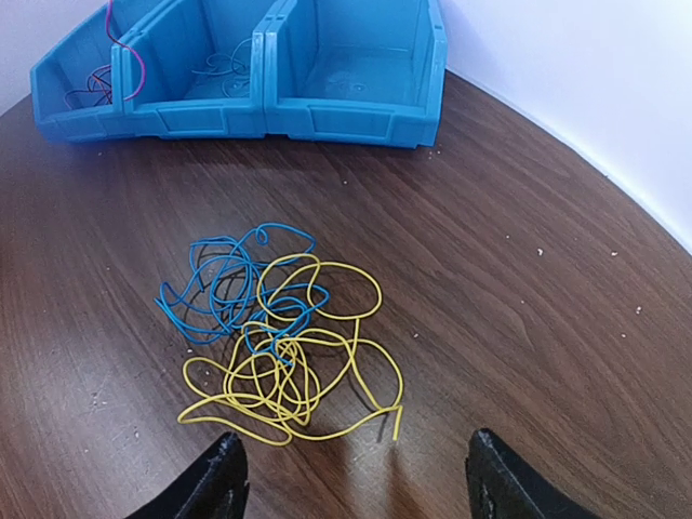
- camera range gap the three-compartment bin at (217, 114) over the spot at pixel (557, 474) (cm): 10.8
- 3D distance between the spot at pixel (161, 74) and the three-compartment bin at (217, 114) (cm): 11.8
- line length the spot at pixel (337, 354) to the spot at pixel (460, 270) (cm): 11.4
- the spot at pixel (161, 74) depth (from camera) (cm): 33.5
